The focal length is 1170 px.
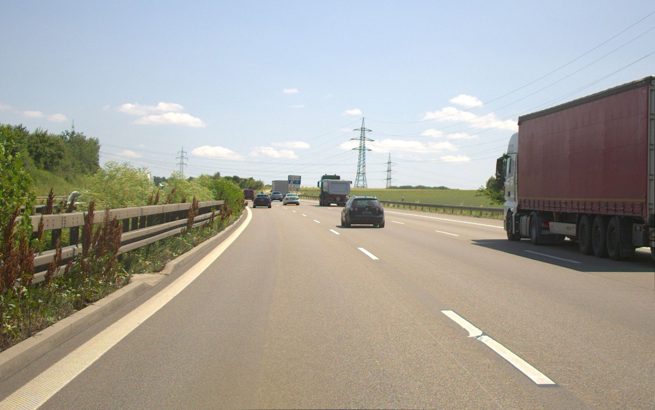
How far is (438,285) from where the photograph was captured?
66.9 feet

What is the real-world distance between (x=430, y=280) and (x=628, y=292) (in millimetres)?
3823

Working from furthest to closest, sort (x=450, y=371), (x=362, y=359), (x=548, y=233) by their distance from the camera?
(x=548, y=233), (x=362, y=359), (x=450, y=371)

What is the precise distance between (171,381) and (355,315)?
5956 millimetres

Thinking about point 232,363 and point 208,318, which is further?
point 208,318

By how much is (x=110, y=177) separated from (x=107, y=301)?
15121mm

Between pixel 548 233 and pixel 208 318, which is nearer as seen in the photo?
pixel 208 318

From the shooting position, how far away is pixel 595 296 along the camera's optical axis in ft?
60.0

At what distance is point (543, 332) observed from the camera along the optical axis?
13.5 m

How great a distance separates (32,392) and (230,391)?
4.97ft

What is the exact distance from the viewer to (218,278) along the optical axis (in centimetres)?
2155

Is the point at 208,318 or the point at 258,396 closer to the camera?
the point at 258,396

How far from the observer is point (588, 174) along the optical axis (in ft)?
99.1

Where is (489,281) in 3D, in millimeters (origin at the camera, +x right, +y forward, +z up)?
(2960, 21057, -1435)

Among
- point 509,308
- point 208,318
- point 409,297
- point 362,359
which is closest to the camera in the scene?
point 362,359

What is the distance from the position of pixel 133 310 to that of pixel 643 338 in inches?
261

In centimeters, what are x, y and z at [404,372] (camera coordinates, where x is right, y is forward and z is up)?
(69, 1026, -149)

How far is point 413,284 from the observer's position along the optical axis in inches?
810

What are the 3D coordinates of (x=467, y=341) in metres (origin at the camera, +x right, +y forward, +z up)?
(1.52, 12.52, -1.49)

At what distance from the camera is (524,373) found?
10.3m

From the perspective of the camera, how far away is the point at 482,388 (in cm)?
944

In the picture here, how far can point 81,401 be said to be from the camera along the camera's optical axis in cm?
863

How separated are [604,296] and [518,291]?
4.85ft
